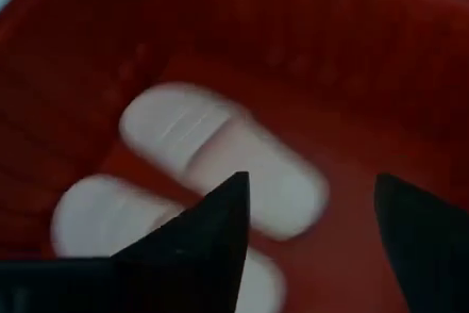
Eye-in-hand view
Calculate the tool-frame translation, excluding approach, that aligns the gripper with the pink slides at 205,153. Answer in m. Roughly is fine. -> 0.09 m to the left and 0.09 m down
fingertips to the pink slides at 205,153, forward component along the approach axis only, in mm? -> approximately 233 mm
